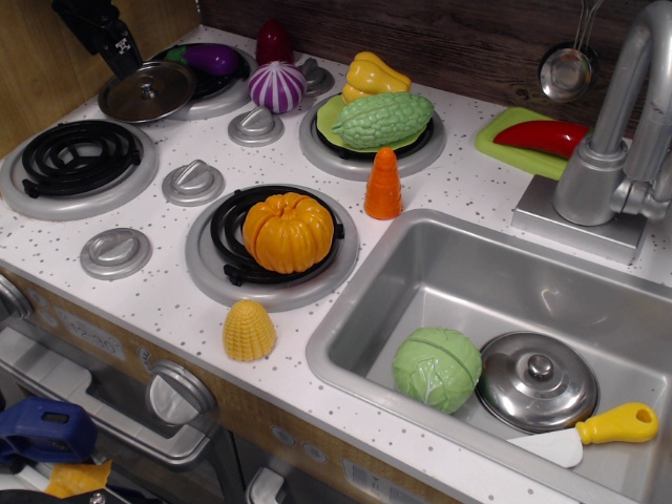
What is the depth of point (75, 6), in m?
0.506
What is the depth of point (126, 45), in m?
0.517
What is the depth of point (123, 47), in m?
0.516
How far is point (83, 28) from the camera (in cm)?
56.6
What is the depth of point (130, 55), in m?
0.546
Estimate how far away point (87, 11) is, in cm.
50.9
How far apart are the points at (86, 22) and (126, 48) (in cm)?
5.4
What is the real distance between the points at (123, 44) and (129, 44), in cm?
0.6
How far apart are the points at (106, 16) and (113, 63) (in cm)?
4.3
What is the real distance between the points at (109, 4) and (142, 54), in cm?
4.9
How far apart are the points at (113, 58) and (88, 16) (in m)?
0.036
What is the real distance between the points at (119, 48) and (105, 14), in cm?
3.0
